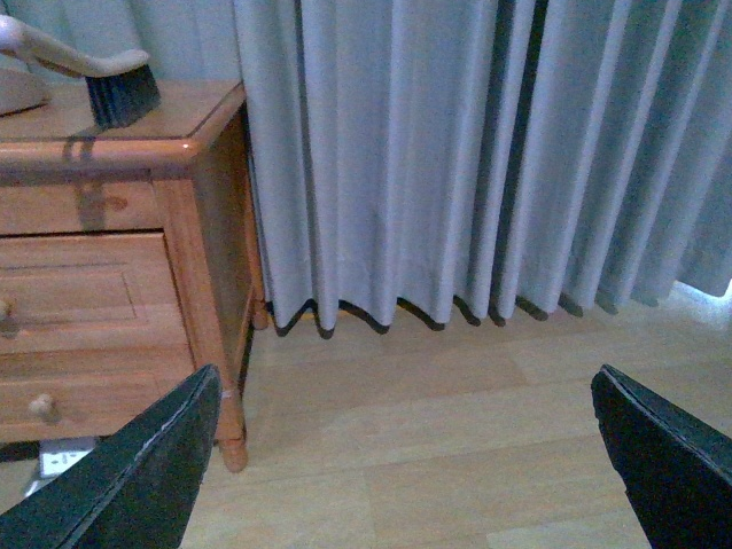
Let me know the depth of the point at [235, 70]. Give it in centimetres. 73.3 centimetres
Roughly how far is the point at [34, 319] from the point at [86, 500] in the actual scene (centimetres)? 57.2 centimetres
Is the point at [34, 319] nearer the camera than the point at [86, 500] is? no
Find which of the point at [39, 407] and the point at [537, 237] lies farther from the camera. the point at [537, 237]
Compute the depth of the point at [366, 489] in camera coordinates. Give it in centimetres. 69.8 centimetres
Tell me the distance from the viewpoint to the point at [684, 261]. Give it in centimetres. 101.6 centimetres
